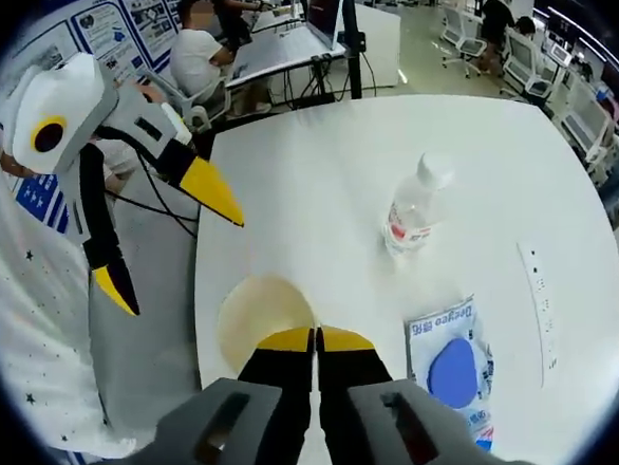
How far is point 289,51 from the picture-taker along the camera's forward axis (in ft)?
1.286

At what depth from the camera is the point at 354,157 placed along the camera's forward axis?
401 millimetres

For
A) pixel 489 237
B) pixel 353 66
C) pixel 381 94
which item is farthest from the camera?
pixel 381 94

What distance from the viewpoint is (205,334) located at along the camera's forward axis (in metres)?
0.302

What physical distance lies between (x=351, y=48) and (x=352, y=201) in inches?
17.50

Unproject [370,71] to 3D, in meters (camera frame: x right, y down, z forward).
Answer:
(0.527, -1.394, 1.517)

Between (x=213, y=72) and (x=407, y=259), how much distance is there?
4.930ft

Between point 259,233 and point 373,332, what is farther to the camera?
point 259,233

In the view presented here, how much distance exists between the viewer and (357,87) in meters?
0.572

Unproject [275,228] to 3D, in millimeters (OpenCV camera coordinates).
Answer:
(-56, -6, 363)

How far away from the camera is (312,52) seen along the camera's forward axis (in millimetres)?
362

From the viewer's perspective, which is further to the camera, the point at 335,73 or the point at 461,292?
the point at 335,73

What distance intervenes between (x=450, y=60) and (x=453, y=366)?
346.0cm

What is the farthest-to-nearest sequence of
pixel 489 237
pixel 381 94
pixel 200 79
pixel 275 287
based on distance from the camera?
pixel 381 94 > pixel 200 79 > pixel 489 237 > pixel 275 287

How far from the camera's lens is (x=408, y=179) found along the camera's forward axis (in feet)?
0.665

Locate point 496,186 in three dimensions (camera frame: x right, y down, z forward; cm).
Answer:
(37.3, -8.8, 32.1)

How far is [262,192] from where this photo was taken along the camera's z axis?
40.1 centimetres

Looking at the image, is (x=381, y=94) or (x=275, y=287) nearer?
(x=275, y=287)

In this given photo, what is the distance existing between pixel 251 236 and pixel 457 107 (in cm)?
60.7

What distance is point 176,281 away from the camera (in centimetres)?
33.8

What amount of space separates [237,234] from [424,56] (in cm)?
341.6

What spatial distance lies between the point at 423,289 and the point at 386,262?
0.068m

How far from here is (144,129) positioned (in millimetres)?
98
